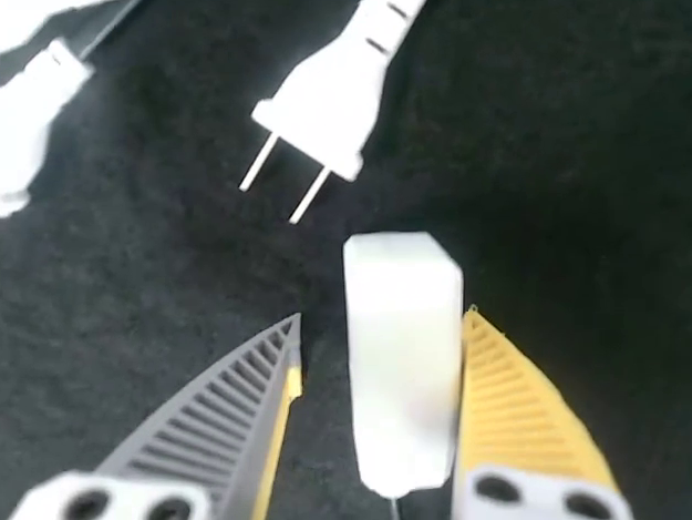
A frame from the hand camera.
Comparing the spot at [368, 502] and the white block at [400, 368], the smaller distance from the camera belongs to the white block at [400, 368].
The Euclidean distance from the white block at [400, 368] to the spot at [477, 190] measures 44 millimeters.
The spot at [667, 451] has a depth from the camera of 132 millimeters.
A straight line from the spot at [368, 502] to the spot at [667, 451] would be 79 millimeters long.
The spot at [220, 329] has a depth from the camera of 129 millimeters.
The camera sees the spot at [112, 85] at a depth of 112 millimeters.
